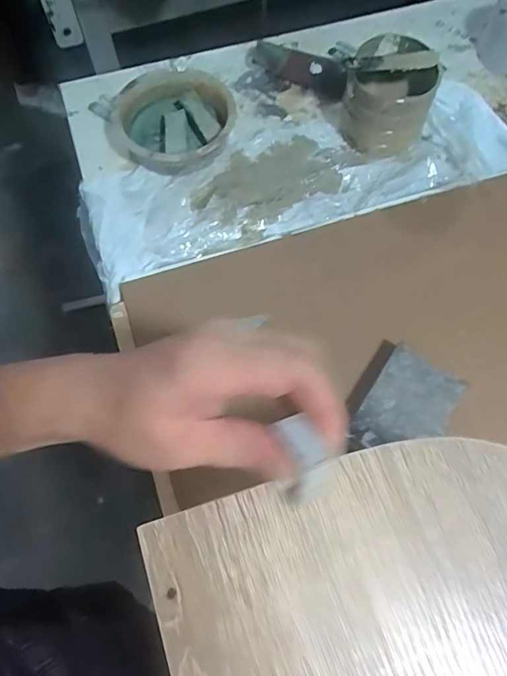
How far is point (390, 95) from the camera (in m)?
0.49
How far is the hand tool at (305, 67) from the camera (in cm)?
59.3
